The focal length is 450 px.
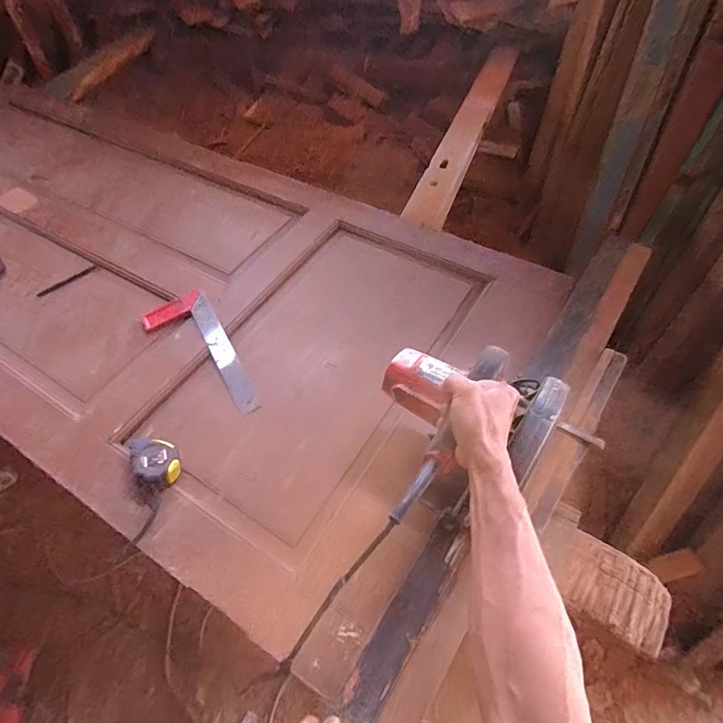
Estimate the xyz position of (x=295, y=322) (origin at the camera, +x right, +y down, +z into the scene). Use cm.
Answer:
(-12.4, -7.3, 85.6)

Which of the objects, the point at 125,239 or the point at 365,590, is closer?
the point at 365,590

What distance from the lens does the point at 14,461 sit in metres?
1.525

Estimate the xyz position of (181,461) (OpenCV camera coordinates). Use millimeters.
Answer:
(-275, 152, 694)

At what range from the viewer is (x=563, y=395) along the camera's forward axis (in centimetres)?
52.0

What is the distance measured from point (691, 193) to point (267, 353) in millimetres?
1130

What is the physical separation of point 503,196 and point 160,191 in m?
1.052

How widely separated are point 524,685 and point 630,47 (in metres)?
1.430

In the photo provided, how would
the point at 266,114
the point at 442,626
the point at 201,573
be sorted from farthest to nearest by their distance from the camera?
the point at 266,114
the point at 201,573
the point at 442,626

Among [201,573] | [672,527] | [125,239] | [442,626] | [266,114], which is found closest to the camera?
[442,626]

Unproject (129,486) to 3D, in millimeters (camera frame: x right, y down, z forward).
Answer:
(-338, 181, 659)

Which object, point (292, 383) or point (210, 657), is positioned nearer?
point (292, 383)

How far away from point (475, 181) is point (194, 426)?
124.4 centimetres

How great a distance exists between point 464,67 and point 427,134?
13.03 inches

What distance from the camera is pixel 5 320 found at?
883 mm

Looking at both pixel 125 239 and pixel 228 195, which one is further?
pixel 228 195

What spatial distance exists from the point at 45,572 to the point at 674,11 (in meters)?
2.229

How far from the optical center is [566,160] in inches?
53.89

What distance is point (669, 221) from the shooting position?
3.927 feet

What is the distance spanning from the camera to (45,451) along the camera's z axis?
702 millimetres

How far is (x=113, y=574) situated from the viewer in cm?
135.9

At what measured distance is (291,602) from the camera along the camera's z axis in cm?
57.0

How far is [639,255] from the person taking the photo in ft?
2.830
